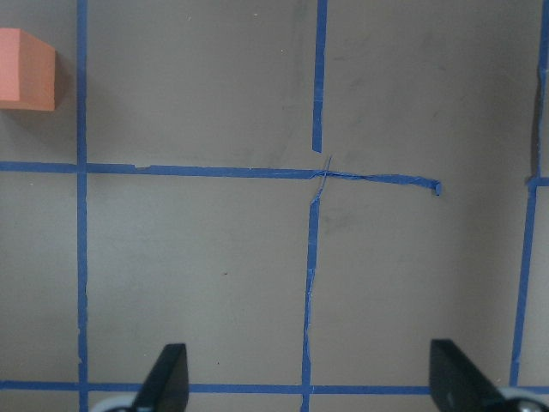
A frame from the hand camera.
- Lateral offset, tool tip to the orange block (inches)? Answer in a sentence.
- The lateral offset of the orange block from the gripper fingertips is 9.4 inches to the left.
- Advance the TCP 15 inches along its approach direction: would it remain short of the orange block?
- no
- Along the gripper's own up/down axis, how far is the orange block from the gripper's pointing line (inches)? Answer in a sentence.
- The up/down move of the end effector in its own frame that lines it up with the orange block is 6.8 inches up.
